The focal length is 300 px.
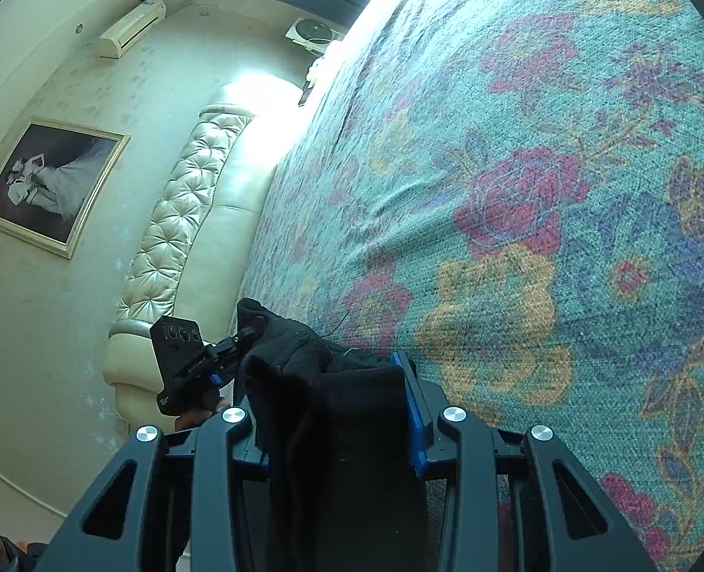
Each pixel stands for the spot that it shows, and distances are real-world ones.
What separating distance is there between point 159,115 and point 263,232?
148.6 centimetres

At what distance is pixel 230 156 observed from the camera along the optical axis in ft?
4.434

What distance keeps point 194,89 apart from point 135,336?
180.2 cm

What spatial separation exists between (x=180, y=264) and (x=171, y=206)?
33.3 cm

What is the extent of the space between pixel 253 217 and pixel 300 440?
1.331 m

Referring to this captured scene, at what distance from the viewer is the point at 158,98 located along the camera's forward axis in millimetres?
1490

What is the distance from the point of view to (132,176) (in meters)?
1.366

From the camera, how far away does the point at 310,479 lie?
0.284ft

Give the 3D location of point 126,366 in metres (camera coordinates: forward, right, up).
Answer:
(0.956, -0.954, -0.341)

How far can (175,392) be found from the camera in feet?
0.767

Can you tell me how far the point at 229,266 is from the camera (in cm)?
122.7

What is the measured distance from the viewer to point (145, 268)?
3.748 ft

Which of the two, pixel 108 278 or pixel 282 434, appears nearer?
pixel 282 434

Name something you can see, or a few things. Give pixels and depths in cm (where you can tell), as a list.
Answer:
- air conditioner [133, 27]
- headboard [176, 223]: 122.7 cm

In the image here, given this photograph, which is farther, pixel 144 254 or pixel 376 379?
pixel 144 254

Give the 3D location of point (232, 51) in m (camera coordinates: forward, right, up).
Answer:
(1.797, -1.011, 2.003)

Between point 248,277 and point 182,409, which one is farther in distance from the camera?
point 248,277

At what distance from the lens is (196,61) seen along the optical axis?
1.655 m
